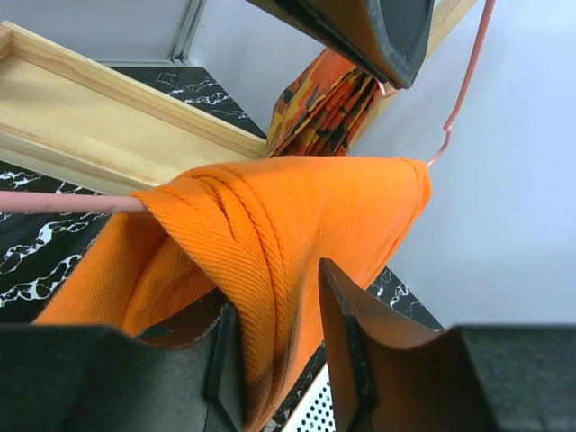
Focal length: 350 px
1. how much further forward from the gripper tips to the trousers at (297,206)
0.5 inches
2. aligned with the trousers at (297,206) within 0.4 inches?
[A] No [B] Yes
[A] No
